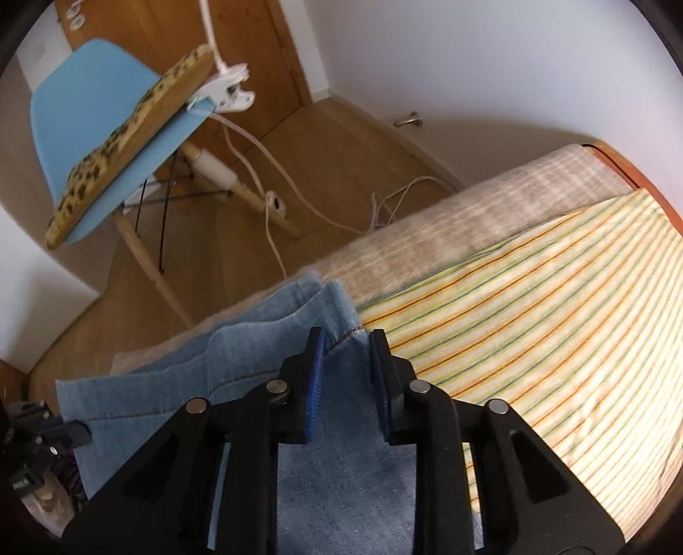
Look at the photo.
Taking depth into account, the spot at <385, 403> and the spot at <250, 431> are 1.6 inches apart.
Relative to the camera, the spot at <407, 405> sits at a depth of 2.8 inches.
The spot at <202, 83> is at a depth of 10.8 inches.
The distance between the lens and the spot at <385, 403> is 2.9 inches.
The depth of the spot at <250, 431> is 2.2 inches.
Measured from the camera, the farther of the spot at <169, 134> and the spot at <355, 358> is the spot at <169, 134>.
